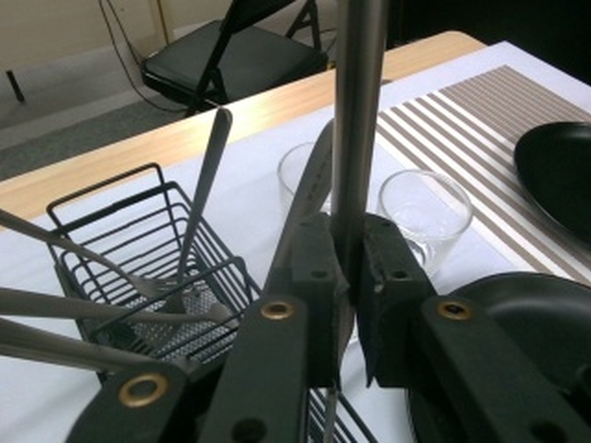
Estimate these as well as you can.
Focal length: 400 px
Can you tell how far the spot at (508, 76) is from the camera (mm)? 593
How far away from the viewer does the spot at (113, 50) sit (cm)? 183.2
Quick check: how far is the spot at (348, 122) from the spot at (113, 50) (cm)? 208.5
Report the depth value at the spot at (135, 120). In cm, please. 153.1
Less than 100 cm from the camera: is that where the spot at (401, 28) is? No
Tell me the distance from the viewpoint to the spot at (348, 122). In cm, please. 8.1
